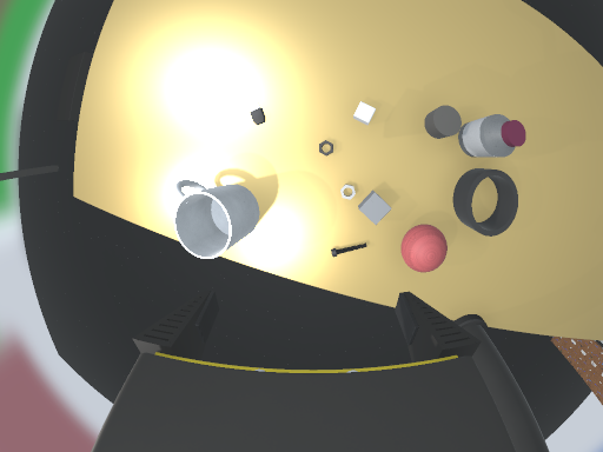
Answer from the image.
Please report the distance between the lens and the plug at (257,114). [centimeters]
I'd say 33.8 cm.

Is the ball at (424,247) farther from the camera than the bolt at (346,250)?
No.

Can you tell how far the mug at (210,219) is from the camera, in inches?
It's 15.3 in away.

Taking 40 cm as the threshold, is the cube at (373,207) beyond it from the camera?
No.

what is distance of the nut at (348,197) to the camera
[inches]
That's 13.5 in.

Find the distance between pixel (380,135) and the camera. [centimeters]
That's 32.5 cm.

